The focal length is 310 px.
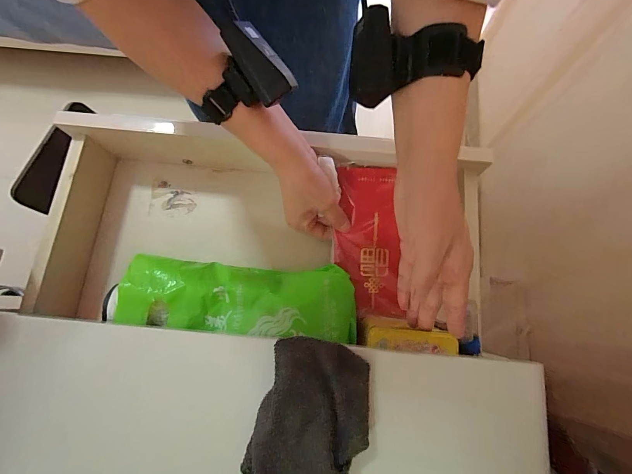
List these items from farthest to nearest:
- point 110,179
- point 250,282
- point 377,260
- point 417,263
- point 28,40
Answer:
point 28,40
point 110,179
point 377,260
point 250,282
point 417,263

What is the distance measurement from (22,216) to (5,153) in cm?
30.8

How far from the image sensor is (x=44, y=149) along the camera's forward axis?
0.586 metres

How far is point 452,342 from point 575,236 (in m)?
0.372

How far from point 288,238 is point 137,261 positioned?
0.587 feet

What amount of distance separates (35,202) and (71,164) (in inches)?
12.49

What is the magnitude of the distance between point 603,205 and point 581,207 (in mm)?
31

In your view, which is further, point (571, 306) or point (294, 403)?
point (571, 306)

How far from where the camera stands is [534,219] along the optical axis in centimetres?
56.6

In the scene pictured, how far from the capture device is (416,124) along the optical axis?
0.807 ft

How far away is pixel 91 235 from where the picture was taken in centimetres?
40.7

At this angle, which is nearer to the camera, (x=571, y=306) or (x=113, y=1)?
(x=113, y=1)

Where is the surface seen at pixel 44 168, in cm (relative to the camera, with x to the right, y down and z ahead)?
(-51.3, -12.9, 59.4)

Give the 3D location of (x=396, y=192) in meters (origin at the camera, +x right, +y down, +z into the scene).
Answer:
(0.072, -0.040, 0.274)

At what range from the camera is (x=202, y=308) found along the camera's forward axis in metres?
0.322

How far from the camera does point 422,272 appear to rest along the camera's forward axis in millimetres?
241

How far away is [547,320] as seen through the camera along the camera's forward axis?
0.519 meters

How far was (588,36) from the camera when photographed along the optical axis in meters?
0.484

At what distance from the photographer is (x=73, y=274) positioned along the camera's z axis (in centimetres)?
38.5

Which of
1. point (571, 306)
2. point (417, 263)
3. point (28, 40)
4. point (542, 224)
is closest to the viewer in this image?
point (417, 263)

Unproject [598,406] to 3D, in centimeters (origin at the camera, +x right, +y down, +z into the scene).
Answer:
(40.5, 24.3, 42.8)

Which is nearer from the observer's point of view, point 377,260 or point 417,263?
point 417,263

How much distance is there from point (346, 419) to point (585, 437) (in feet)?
1.448
